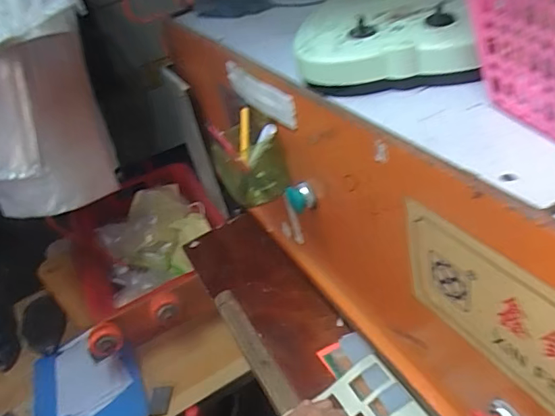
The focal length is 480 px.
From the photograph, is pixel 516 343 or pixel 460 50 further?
pixel 460 50

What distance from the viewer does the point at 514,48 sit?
0.345m

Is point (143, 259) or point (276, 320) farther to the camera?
point (143, 259)

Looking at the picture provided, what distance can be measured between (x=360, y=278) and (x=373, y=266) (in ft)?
0.163

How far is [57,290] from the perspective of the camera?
1.105 m

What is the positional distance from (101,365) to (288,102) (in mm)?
801

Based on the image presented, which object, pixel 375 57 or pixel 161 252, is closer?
pixel 375 57

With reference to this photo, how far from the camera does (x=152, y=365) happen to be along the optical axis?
1.060 m

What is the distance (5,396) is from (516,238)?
3.804 ft

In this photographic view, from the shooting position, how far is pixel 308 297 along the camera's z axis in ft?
2.729

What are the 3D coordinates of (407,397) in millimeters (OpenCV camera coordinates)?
(162, 236, 596)

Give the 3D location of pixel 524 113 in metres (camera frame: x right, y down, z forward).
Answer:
(0.191, -0.073, 0.371)

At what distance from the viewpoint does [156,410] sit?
0.937 m

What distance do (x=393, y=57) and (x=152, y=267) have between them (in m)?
0.946

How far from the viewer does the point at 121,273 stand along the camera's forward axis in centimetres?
122.0

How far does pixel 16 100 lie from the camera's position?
0.696m

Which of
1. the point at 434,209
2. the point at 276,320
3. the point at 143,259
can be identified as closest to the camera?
the point at 434,209

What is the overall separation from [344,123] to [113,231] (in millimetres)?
890

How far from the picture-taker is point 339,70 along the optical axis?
478 millimetres

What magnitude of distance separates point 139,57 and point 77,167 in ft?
1.995

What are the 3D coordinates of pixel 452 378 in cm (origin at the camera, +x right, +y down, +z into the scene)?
(22.0, 21.5, 60.3)

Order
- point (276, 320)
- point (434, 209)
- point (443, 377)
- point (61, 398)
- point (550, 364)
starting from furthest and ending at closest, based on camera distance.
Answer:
point (61, 398)
point (276, 320)
point (443, 377)
point (434, 209)
point (550, 364)

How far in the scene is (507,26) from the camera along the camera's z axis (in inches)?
13.48
